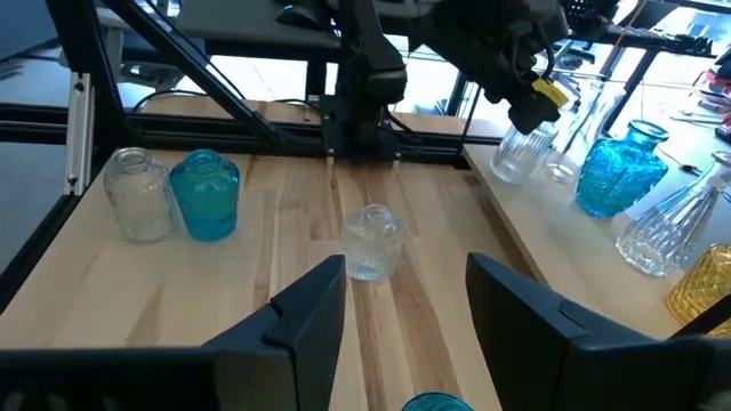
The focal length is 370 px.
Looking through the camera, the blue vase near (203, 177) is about 38 cm away.
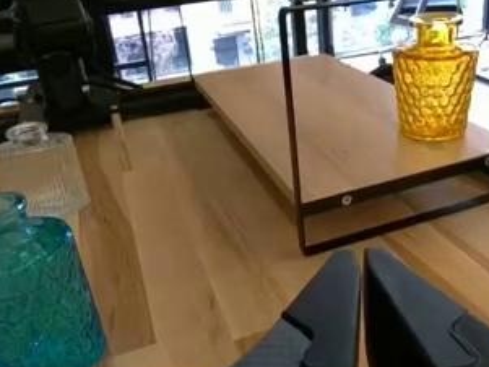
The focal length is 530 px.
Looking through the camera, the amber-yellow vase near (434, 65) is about 43 cm away.
